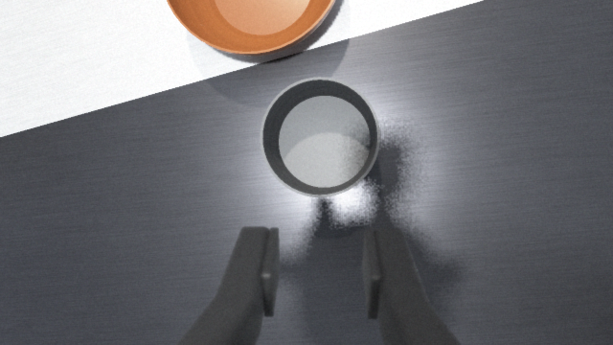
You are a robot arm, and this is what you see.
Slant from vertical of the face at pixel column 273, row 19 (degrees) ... 90
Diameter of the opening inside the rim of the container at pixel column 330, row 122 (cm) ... 8.7
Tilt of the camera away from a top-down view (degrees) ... 6
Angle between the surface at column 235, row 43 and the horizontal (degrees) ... 51
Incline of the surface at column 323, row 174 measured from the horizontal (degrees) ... 0
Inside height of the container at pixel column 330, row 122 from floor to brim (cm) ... 5.6
